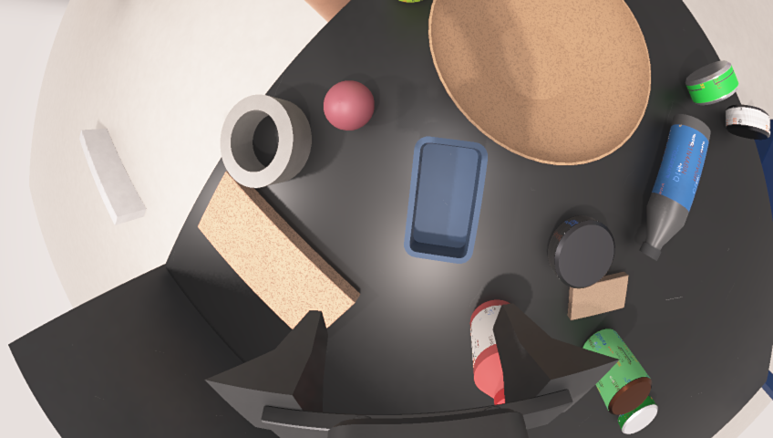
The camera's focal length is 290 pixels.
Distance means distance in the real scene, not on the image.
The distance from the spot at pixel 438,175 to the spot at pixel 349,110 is 0.122 m.
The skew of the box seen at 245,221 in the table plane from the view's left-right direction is 42°.
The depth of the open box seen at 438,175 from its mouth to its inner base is 0.035 m.
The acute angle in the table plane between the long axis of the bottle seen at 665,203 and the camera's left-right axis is 71°.
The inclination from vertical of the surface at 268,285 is 90°.
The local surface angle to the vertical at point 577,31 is 57°.
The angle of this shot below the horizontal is 72°.
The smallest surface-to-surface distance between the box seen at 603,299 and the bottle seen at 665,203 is 0.036 m.
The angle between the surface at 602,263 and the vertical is 90°.
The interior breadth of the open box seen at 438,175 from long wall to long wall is 0.063 m.
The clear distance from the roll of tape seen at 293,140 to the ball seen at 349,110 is 0.037 m.
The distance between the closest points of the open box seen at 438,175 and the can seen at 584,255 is 0.099 m.
